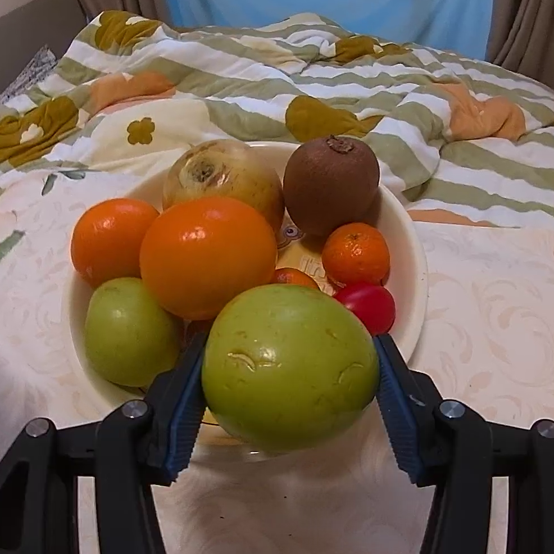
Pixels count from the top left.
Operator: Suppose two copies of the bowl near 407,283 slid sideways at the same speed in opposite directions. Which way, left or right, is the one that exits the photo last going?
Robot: left
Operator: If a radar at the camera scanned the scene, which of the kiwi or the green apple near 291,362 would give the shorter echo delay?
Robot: the green apple
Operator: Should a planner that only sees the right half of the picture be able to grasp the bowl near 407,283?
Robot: yes
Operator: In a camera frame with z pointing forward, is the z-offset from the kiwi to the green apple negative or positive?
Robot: negative
